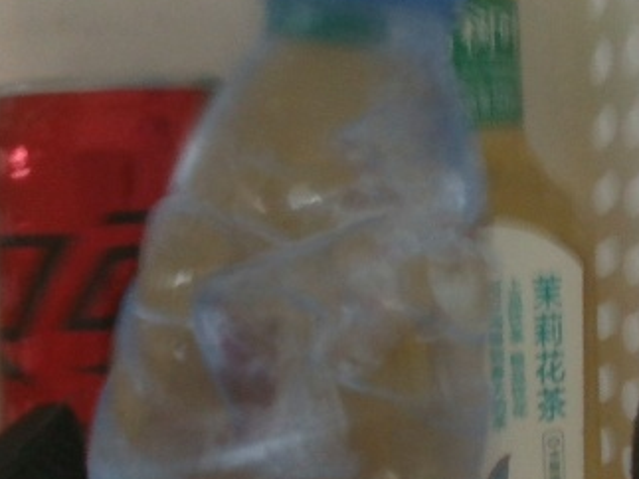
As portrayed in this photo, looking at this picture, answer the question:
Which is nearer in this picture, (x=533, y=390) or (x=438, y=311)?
(x=438, y=311)

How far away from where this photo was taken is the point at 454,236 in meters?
0.20

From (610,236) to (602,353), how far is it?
0.03 meters

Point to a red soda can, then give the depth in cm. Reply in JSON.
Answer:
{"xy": [74, 252], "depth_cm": 19.7}

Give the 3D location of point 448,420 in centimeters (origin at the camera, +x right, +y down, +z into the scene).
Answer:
(2.7, 3.8, 19.0)

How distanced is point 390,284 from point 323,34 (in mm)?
62

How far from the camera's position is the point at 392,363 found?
185 mm

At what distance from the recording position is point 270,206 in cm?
19.1

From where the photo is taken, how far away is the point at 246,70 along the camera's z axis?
20.6 cm

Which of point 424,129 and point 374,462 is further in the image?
point 424,129

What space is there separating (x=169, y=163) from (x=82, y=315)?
39 millimetres

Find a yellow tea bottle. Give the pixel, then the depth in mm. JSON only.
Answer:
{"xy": [537, 331], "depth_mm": 214}

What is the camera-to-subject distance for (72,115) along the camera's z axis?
0.645 feet

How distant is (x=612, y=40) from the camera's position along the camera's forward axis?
22.3cm

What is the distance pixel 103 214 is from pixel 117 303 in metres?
0.02

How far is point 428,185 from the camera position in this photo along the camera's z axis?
7.79 inches

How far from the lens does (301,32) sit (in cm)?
21.0

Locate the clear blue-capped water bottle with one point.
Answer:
(311, 274)

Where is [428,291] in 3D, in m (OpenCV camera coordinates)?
(0.023, 0.011, 0.190)

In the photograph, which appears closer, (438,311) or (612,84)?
(438,311)
